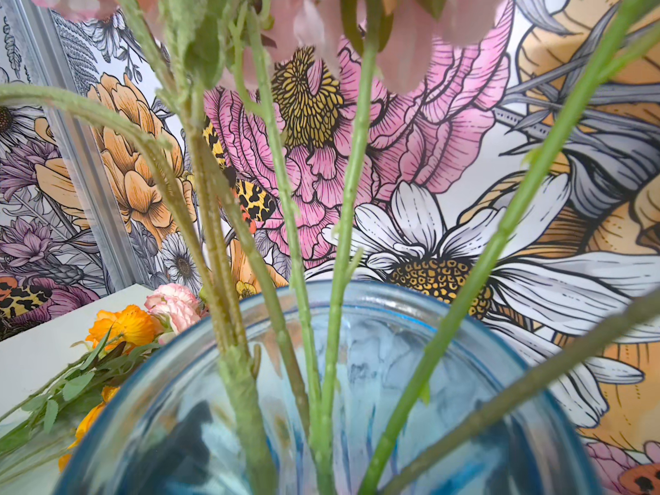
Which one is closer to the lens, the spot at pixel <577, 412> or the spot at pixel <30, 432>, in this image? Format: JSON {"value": "spot at pixel <577, 412>"}
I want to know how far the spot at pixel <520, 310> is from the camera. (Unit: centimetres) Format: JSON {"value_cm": 23.0}
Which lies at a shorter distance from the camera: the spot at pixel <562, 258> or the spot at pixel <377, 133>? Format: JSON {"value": "spot at pixel <562, 258>"}
